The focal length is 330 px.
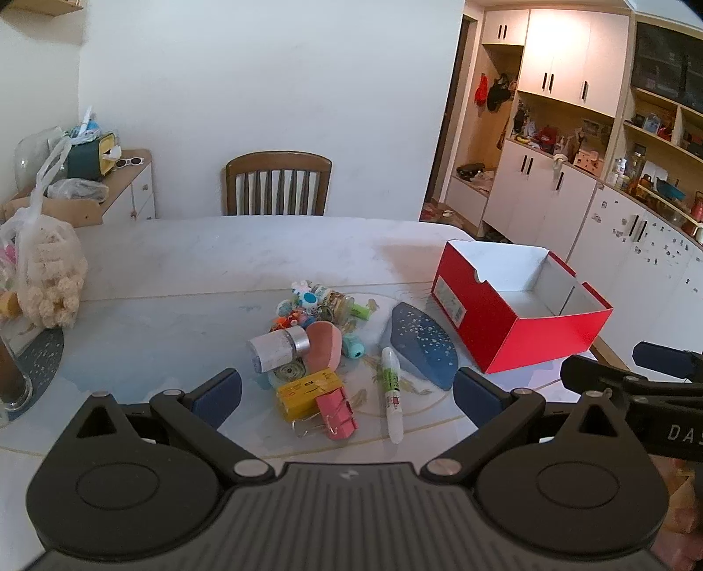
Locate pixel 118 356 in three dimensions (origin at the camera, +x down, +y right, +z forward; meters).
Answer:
(0.086, -0.309, 0.359)

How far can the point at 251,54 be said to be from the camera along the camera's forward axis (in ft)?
3.21

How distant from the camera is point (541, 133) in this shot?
222.2 centimetres

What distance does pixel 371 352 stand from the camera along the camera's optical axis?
1.481ft

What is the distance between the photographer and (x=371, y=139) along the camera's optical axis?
134.3 cm

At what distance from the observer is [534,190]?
7.058 ft

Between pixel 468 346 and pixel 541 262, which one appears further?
pixel 541 262

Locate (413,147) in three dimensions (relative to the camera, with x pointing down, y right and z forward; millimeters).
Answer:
(-681, 303, 1420)

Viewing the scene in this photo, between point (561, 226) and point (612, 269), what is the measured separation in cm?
51.3

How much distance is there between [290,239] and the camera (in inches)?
27.11

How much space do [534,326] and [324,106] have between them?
1193 mm

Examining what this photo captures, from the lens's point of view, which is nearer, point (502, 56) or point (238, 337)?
point (238, 337)

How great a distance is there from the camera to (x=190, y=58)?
90.8 cm

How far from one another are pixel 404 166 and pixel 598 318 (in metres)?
1.22

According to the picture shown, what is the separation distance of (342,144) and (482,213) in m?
1.92

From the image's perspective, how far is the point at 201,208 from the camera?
1.30 metres

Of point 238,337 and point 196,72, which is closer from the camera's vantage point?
point 238,337

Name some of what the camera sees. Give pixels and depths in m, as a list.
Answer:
- red box (519, 321): 0.381 m
- table (198, 264): 0.564 m
